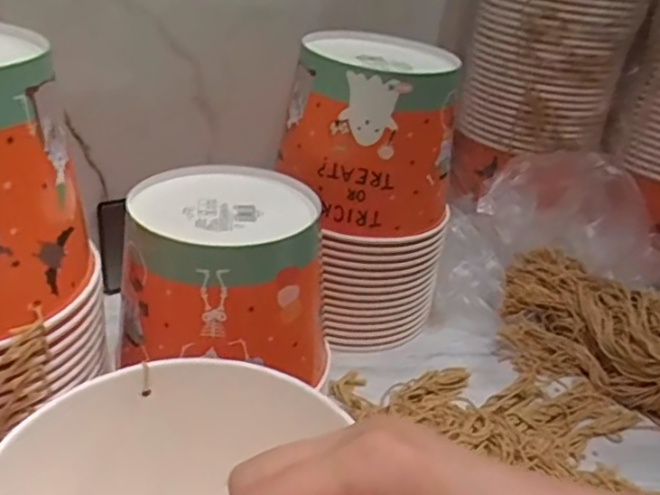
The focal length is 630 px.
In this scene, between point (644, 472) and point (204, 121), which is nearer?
point (644, 472)

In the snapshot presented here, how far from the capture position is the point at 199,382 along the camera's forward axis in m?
0.324

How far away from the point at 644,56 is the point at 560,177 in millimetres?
150

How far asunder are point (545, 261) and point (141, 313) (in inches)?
17.08

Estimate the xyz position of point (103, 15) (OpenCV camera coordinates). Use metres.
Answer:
(-0.175, -0.179, 0.491)

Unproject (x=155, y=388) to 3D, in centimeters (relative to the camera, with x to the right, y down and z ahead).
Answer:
(-8.9, 7.2, 32.3)

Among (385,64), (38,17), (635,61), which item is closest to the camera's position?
(38,17)

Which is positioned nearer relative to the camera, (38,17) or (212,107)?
(38,17)

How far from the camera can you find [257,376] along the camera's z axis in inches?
12.67

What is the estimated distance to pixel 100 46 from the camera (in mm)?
501

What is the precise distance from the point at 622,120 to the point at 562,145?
65 millimetres

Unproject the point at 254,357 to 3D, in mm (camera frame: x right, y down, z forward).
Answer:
(-49, 71, 410)

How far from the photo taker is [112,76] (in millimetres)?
517

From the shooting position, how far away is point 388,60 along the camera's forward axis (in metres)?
0.538

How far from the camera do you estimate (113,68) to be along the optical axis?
515 mm

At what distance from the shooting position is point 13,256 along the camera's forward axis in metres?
0.315

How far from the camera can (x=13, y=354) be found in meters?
0.324

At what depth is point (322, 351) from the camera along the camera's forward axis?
0.490m

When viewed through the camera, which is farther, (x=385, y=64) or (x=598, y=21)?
(x=598, y=21)

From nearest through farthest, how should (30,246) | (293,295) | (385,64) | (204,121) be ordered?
(30,246), (293,295), (385,64), (204,121)

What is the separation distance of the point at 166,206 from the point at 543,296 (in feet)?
1.242

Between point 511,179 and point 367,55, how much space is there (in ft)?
0.715

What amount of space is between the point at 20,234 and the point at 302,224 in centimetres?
17.5
